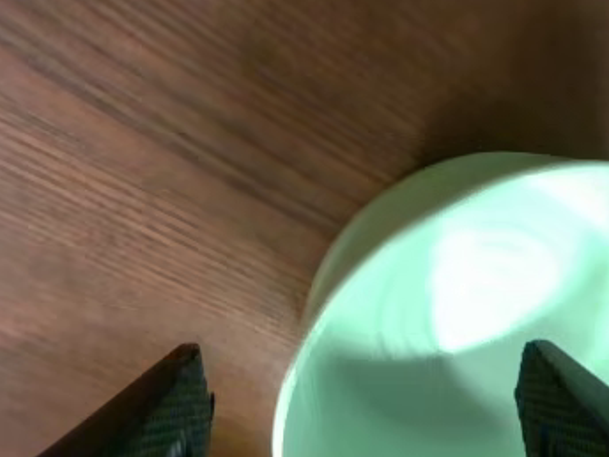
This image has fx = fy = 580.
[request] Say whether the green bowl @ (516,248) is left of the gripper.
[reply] No
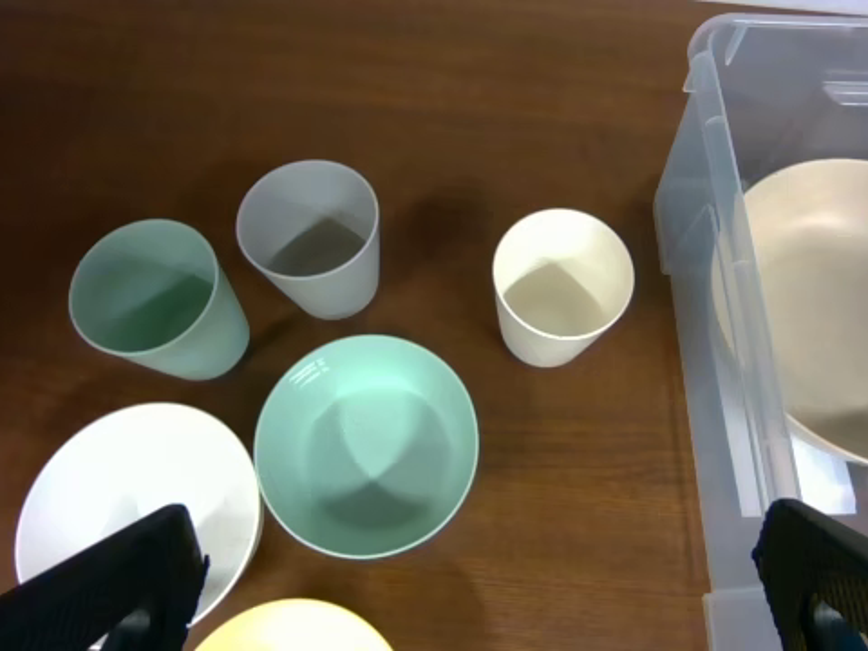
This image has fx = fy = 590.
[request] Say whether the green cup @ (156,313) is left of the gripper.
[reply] Yes
